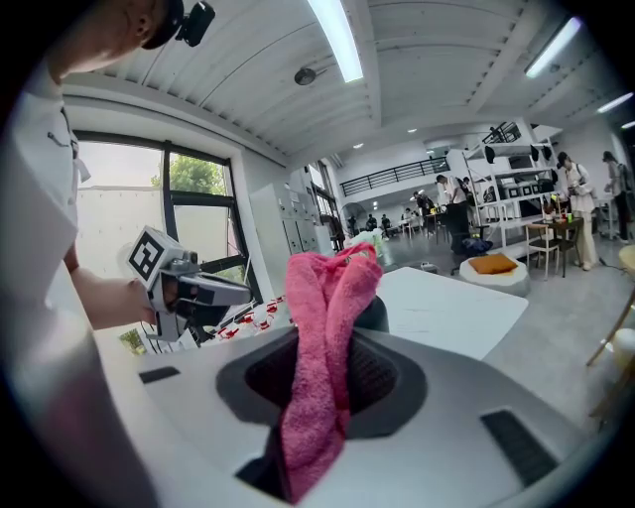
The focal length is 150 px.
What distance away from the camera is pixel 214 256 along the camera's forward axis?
5.548ft

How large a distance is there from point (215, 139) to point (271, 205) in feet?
3.820

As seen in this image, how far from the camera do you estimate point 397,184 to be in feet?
12.811

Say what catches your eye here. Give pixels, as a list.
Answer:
- cloth (322, 348)
- kettle (376, 317)

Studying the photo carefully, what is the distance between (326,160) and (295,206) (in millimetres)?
3174

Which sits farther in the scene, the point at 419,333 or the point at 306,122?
the point at 306,122

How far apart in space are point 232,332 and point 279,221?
124.2 centimetres

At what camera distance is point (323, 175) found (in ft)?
14.418

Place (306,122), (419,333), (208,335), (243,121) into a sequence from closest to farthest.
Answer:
1. (419,333)
2. (208,335)
3. (243,121)
4. (306,122)

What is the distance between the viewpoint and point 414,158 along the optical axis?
360.4cm

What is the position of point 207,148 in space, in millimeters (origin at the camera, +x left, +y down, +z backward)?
(1521, -1372, -1436)

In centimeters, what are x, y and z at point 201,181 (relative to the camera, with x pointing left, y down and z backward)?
(159.2, -93.7, -153.0)

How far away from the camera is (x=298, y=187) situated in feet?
10.456

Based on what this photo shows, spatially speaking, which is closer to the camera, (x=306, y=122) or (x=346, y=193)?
(x=306, y=122)

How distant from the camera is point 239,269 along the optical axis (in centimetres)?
196.5

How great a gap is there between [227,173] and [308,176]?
2432mm

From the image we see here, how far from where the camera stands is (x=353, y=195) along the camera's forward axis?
441.2cm

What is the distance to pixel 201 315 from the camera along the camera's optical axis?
17.2cm
